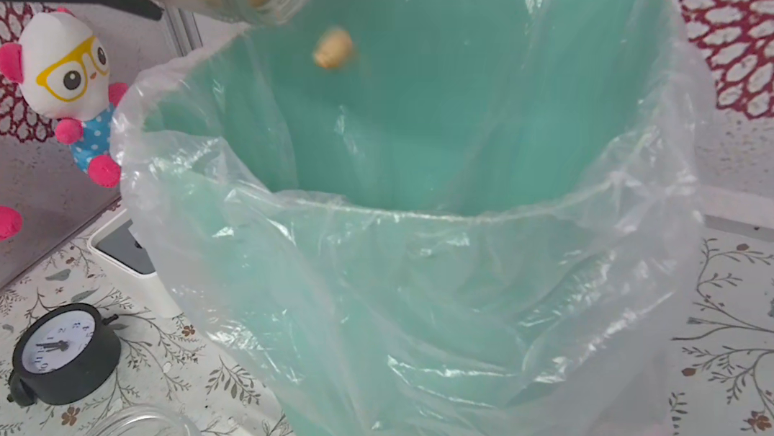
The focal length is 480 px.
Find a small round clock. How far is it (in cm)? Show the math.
Position in the image: (69, 346)
Edges: (10, 397), (106, 325)
Span in the image = sqrt((106 - 10)**2 + (397 - 325)**2) = 120 px
Real span ~ 11.2 cm
Distance from the camera = focal length * real span / span in the image = 480 * 11.2 / 120 = 44.8 cm
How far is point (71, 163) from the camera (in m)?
0.70
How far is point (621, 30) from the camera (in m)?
0.24
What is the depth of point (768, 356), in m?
0.36
